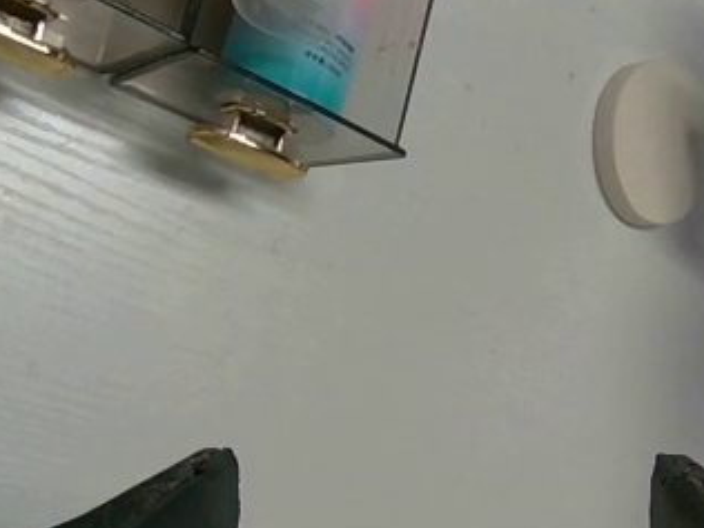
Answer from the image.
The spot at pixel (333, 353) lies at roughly 36.2 cm from the camera.
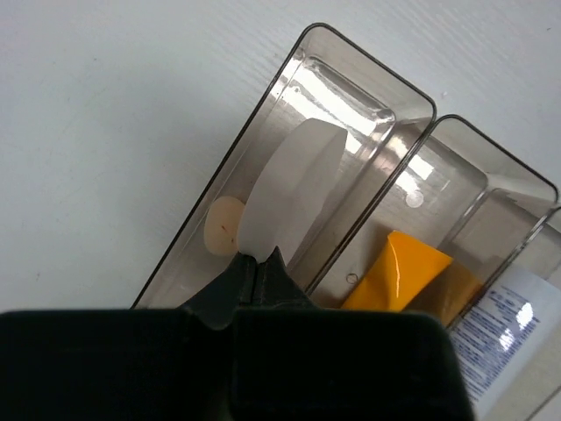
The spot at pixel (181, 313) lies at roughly 4.1 cm from the camera.
